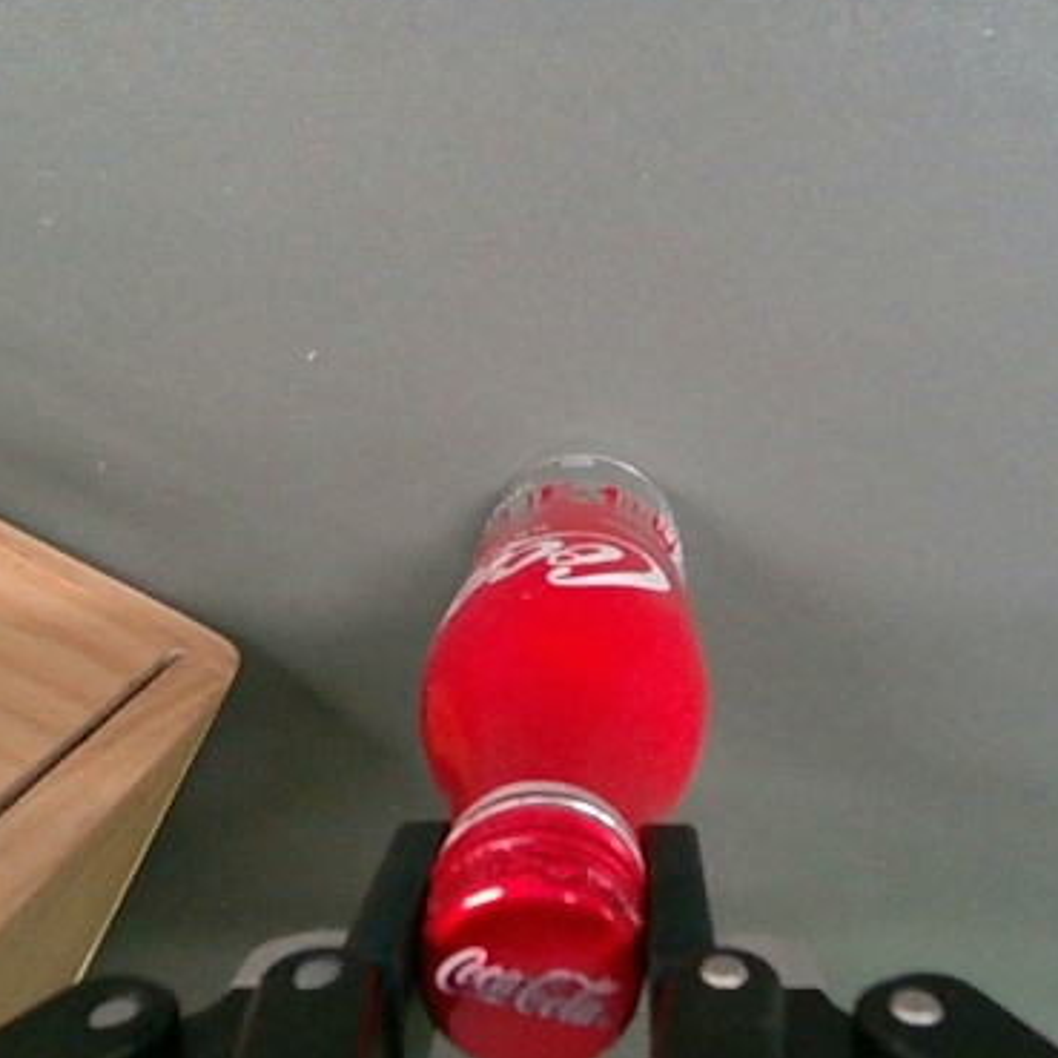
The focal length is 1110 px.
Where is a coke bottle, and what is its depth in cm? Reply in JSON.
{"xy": [566, 695], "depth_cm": 16.7}
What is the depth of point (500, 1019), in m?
0.125
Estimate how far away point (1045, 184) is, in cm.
28.1
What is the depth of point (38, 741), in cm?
21.7
